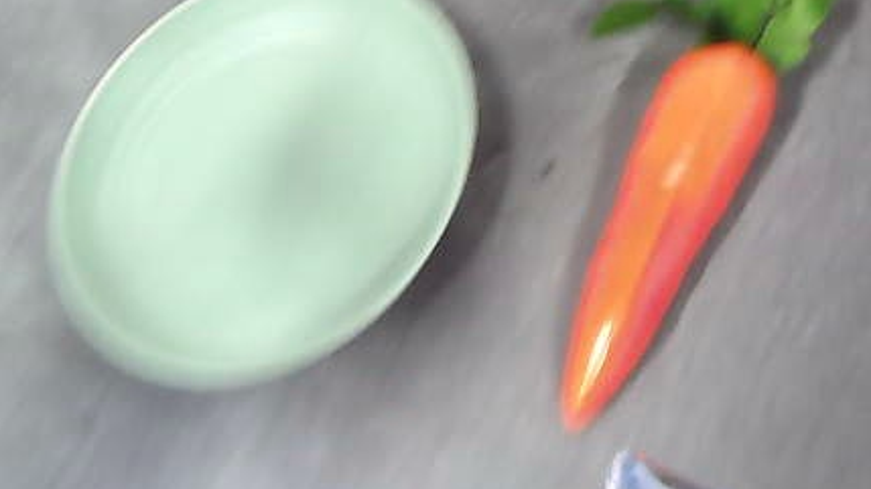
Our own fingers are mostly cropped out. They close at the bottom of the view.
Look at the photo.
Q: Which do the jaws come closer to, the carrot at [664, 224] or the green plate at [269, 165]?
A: The carrot.
